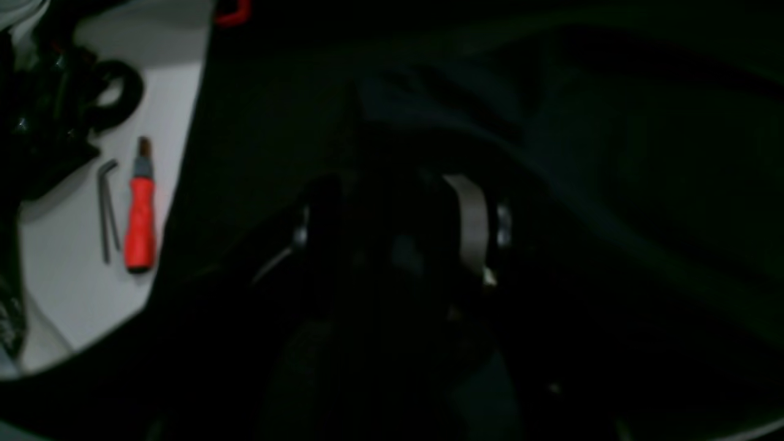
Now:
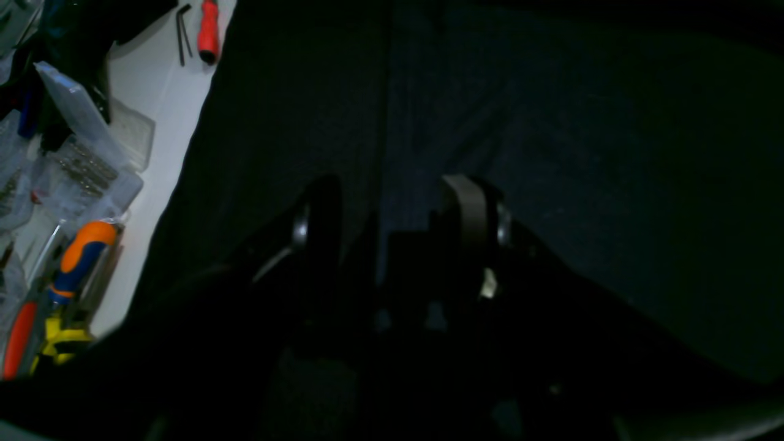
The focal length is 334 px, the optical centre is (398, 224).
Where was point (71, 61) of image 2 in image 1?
out of view
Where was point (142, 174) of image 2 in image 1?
out of view
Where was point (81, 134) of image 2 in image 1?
out of view
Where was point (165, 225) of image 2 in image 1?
out of view
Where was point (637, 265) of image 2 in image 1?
out of view
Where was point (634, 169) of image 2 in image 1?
out of view
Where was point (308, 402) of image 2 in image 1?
out of view
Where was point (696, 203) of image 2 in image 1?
out of view
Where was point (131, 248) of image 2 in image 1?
out of view
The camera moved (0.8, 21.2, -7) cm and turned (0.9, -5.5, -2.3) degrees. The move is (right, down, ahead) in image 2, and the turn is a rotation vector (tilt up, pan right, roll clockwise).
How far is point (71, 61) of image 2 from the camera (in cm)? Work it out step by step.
In image 1: out of view, so can't triangulate
Estimated depth: about 36.1 cm
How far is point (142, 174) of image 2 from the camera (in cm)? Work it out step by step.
In image 1: out of view, so can't triangulate
Estimated depth: about 31.9 cm
